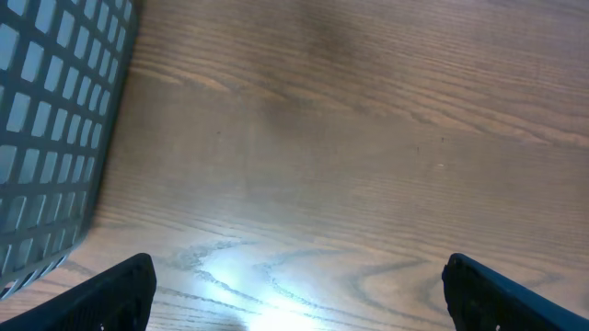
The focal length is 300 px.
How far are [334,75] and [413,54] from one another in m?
0.116

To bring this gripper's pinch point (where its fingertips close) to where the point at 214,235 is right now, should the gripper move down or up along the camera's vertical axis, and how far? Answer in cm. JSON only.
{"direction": "down", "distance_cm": 5.3}

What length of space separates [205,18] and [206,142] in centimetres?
16.4

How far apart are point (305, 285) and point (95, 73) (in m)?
0.328

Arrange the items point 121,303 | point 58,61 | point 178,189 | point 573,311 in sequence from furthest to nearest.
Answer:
point 573,311
point 178,189
point 58,61
point 121,303

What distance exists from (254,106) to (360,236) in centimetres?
21.7

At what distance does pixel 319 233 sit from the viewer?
0.382m

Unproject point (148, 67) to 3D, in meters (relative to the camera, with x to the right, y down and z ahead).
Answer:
(-0.189, -0.125, 0.377)

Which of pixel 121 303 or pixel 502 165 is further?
pixel 502 165

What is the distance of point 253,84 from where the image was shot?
0.387 m

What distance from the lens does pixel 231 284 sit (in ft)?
1.212

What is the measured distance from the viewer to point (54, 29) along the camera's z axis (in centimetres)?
21.9

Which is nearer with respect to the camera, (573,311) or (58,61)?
(58,61)

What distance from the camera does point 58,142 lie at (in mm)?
250

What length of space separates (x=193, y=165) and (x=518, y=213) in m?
0.439

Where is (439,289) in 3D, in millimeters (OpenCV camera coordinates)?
(187, 162, 390)

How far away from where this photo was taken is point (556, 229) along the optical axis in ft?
1.342

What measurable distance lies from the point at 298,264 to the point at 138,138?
25.5cm

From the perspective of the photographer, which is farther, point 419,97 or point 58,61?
point 419,97

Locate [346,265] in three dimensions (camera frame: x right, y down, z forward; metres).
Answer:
(0.063, 0.127, 0.382)

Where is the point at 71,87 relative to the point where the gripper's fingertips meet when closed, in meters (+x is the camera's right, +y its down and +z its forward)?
(-0.191, -0.100, 0.156)

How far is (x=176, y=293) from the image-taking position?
363mm

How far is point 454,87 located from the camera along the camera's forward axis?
41.1cm

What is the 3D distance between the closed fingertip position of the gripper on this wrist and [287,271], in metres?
0.298

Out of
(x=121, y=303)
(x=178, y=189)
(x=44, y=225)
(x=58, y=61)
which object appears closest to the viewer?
(x=121, y=303)

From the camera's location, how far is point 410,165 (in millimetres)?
398

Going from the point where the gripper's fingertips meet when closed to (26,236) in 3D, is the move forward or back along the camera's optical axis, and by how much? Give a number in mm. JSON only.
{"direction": "forward", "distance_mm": 141}
